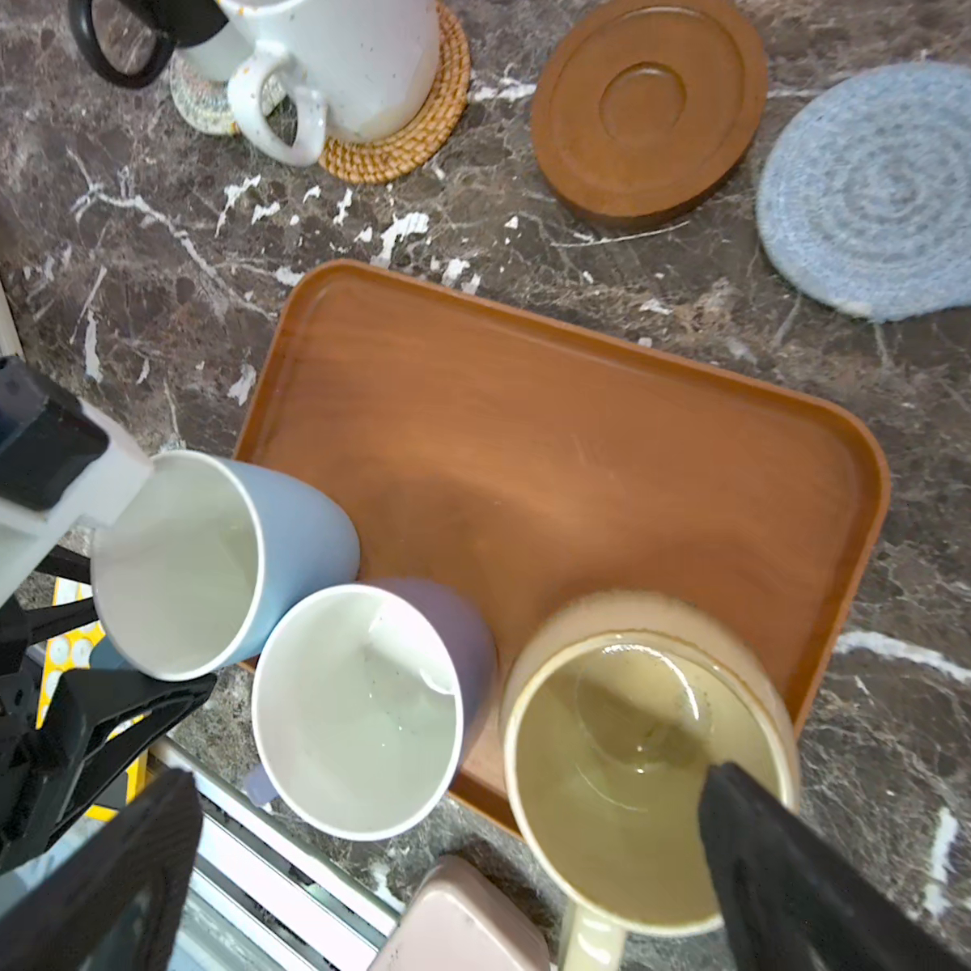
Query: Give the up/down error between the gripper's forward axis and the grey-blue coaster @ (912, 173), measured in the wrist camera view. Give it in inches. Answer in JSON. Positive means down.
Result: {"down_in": -3.8}
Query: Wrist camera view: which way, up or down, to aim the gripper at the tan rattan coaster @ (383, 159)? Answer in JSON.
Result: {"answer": "up"}
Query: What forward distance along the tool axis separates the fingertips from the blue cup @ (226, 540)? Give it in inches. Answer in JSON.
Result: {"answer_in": 6.1}
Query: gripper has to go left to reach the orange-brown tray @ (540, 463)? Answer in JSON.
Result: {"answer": false}
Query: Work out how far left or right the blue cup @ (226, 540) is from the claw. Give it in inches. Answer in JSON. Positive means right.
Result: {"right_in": -4.1}
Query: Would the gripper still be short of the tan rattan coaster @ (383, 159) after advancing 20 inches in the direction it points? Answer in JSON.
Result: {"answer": false}
